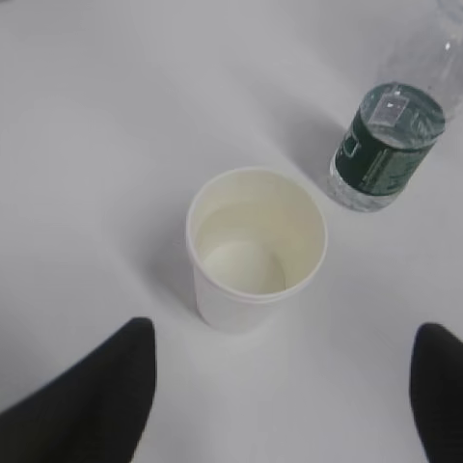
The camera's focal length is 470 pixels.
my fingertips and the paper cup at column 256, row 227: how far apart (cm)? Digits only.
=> 15.6
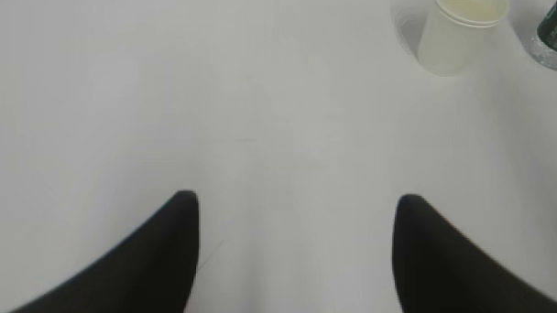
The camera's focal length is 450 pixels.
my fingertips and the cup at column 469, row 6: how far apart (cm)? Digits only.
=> 39.9
